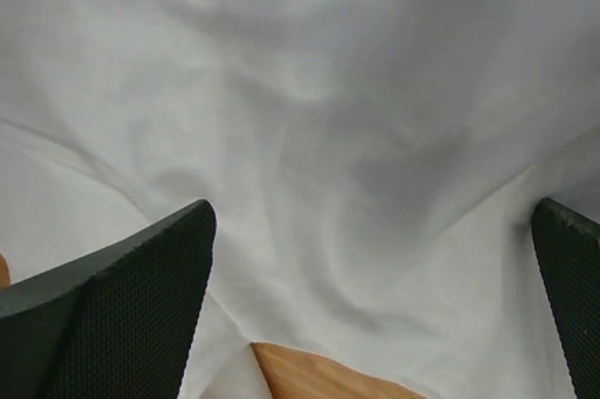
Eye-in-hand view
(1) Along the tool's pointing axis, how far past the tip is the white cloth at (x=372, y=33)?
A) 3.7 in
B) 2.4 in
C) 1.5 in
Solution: C) 1.5 in
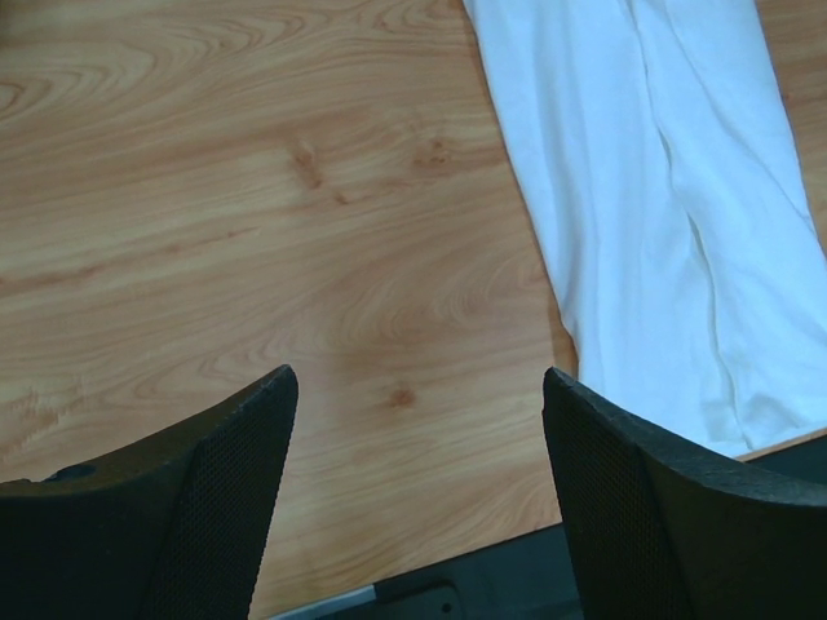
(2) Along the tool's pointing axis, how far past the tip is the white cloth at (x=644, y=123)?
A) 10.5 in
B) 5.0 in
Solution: A) 10.5 in
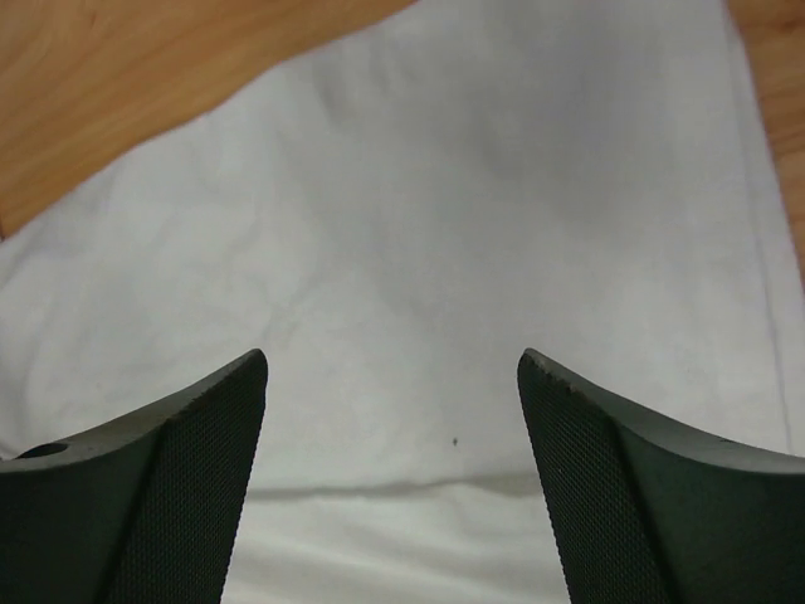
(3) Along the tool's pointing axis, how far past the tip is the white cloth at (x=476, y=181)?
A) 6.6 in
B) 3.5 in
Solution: B) 3.5 in
